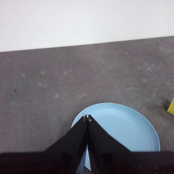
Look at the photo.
Question: hey which is further back, the plate at (122,131) or the point at (92,157)
Answer: The plate at (122,131)

Question: what is distance between the plate at (122,131) and the point at (24,164)
Answer: 39.1 cm

Question: Give the depth of the point at (147,112) relative to the camera.
Answer: 48.3 cm

Question: At what distance from the camera does the point at (32,8) appear?
Answer: 64.4 cm

Question: Is the point at (71,23) set back farther from the camera than the point at (24,164)? Return a boolean.
Answer: True

Question: If you stretched a string from the point at (26,76) straight to the point at (32,8), how long would it be?
Answer: 27.5 cm

Question: How distant is the point at (71,23) from the point at (156,83)?
Answer: 44.2 cm

Question: Please give distance of the point at (92,157) from the point at (147,112).
Answer: 42.2 cm

